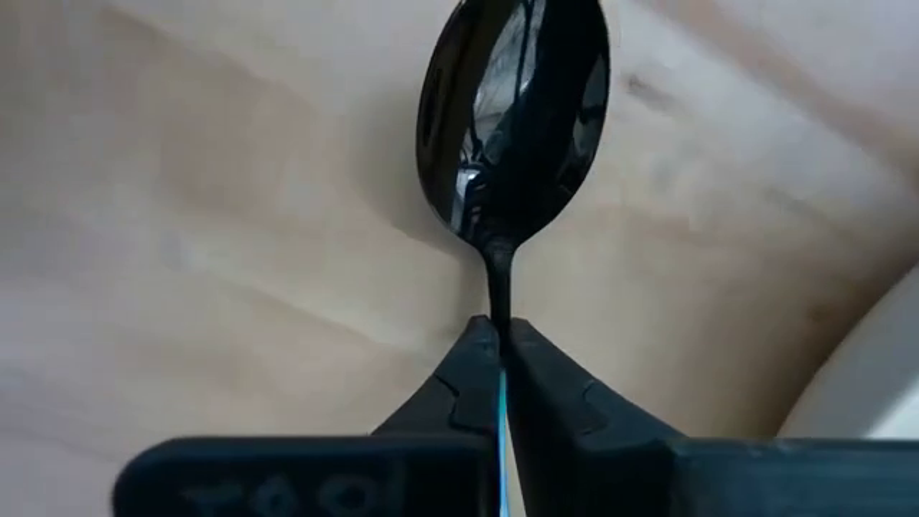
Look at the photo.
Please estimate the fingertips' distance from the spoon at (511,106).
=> About 0.054 m
